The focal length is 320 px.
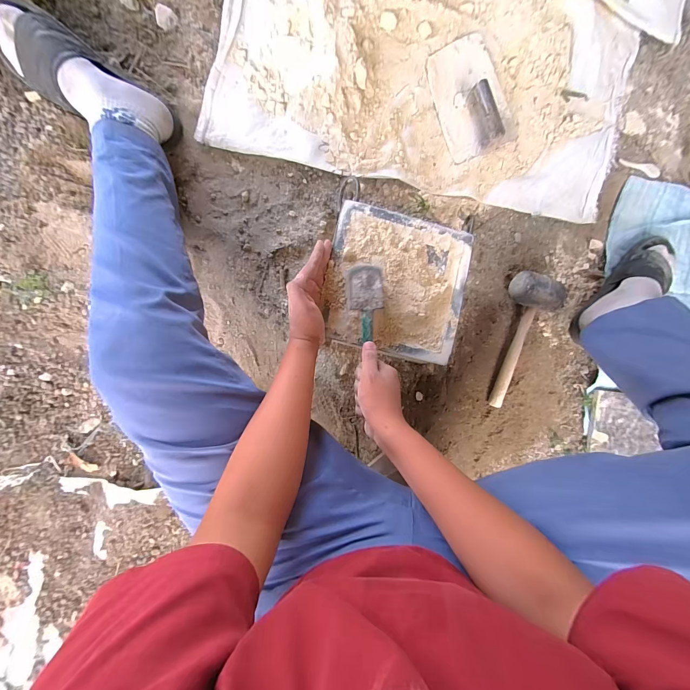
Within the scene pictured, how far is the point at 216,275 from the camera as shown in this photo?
0.646 m

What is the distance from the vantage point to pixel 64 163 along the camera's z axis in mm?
597

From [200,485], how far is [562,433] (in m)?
0.750

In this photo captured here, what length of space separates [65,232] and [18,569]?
63.5cm

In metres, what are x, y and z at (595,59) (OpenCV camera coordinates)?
(0.533, -0.608, 0.676)

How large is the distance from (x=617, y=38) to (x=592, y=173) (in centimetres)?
30.5

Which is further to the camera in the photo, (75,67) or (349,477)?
(75,67)

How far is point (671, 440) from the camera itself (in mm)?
414

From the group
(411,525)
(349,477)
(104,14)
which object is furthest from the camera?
(104,14)

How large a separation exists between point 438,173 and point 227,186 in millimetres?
438

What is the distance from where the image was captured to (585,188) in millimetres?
687

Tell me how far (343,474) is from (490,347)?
44.3cm

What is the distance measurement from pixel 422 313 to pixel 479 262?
0.250 meters

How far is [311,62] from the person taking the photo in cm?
61.4

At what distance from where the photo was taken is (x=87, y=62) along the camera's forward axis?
19.92 inches

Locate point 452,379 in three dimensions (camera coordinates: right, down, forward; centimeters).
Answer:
(23.4, 7.6, 69.1)

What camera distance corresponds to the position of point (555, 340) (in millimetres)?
712

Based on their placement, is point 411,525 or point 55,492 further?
point 55,492

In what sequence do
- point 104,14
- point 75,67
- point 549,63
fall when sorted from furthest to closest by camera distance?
point 549,63
point 104,14
point 75,67

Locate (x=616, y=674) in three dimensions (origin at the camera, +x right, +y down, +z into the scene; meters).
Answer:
(0.162, 0.197, 0.189)

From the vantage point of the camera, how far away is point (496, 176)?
0.678 m

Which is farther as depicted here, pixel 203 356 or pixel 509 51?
pixel 509 51

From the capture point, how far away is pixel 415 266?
54.1cm
